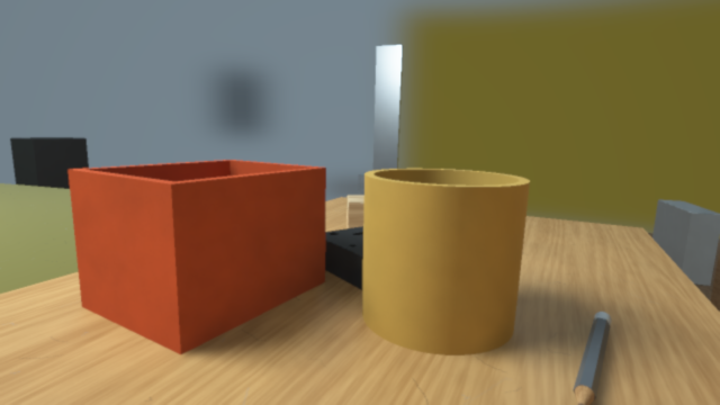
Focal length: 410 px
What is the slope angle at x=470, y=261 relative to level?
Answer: 90 degrees
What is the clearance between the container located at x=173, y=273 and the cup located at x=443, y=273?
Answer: 4.1 cm
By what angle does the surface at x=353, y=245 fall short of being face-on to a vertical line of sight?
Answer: 2 degrees
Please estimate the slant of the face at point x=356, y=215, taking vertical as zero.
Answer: 0 degrees
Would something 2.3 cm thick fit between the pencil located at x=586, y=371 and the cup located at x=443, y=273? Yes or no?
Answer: yes
